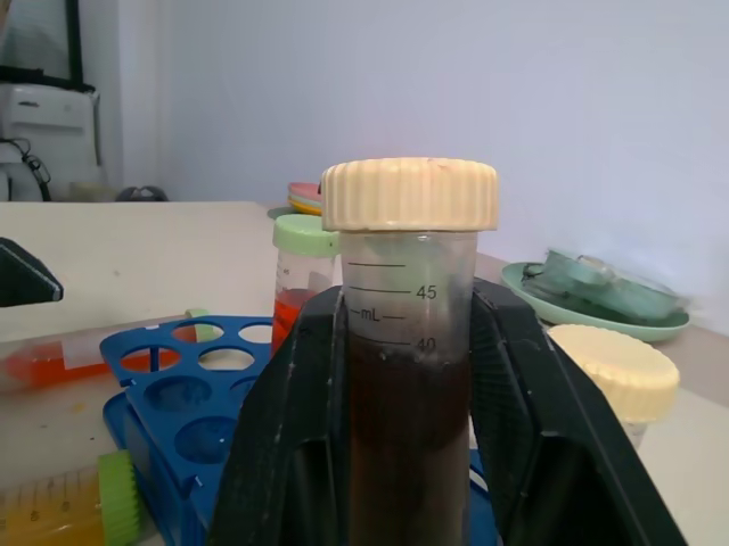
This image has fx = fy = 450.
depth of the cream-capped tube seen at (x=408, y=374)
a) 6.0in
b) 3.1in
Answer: b
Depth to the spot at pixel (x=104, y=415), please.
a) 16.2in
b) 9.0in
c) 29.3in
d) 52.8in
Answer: b
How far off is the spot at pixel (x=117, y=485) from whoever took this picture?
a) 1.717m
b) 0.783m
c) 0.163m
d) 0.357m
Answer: c
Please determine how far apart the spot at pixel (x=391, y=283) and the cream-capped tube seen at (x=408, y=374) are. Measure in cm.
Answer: 1.6cm.
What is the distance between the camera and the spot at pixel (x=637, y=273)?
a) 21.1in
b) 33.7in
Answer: a
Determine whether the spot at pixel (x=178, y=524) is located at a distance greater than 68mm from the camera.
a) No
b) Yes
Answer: b
